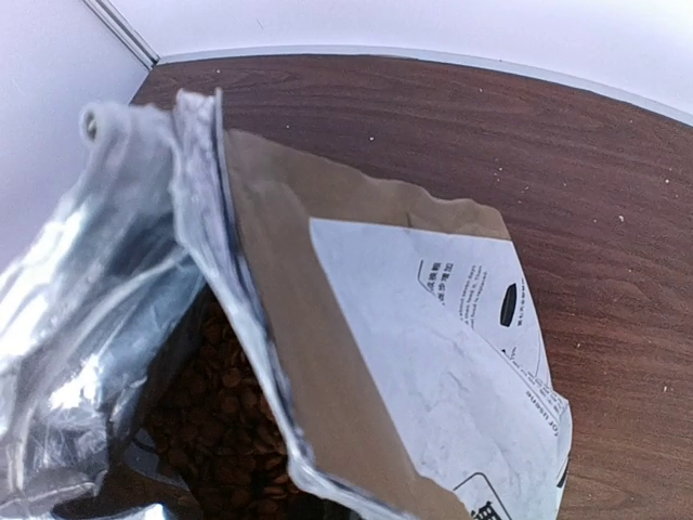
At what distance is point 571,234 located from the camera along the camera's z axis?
308mm

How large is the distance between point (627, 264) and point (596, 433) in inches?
6.31

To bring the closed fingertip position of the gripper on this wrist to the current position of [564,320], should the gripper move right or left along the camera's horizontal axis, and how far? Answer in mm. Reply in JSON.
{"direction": "right", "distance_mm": 188}

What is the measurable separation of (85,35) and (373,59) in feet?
1.745

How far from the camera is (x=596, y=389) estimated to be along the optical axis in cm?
26.1

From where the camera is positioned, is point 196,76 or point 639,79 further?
point 196,76

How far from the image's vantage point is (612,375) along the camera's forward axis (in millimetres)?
260

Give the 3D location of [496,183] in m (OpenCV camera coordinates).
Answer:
(0.144, -0.074, 0.343)

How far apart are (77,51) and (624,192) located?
0.845 m

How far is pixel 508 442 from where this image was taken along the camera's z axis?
0.279ft

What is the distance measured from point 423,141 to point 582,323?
24.4 cm

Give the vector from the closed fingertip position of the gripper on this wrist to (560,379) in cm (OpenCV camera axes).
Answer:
(18.0, 5.2, 18.1)

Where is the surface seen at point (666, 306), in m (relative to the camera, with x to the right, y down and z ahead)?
(0.302, 0.047, 0.261)

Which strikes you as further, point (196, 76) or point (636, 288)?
point (196, 76)

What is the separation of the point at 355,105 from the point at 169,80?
0.378m

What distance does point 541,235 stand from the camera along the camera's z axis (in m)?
0.316

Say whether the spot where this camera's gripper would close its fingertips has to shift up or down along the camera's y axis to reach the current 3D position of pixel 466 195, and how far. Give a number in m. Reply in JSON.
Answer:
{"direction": "up", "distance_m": 0.115}

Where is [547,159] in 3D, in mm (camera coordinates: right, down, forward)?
(203, -101, 336)

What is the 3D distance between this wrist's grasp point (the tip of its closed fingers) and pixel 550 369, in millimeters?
257

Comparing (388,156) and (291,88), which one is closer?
(388,156)

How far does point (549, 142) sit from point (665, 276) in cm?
18.6

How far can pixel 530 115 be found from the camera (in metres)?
0.356

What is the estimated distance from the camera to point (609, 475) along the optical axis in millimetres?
232

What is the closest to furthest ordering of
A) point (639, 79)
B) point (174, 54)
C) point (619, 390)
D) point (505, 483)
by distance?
point (505, 483), point (619, 390), point (639, 79), point (174, 54)

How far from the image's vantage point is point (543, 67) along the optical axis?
37.7 cm

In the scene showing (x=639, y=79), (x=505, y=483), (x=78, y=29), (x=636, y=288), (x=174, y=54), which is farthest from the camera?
(x=174, y=54)

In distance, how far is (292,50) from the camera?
1.594 feet
